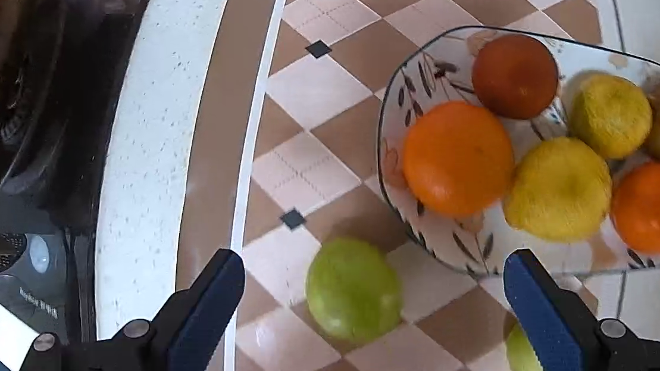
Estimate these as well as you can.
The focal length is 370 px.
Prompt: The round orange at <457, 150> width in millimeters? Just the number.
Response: 61

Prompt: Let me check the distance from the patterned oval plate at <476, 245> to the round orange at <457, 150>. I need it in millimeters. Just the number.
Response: 71

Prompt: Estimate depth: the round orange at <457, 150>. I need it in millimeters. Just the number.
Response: 182

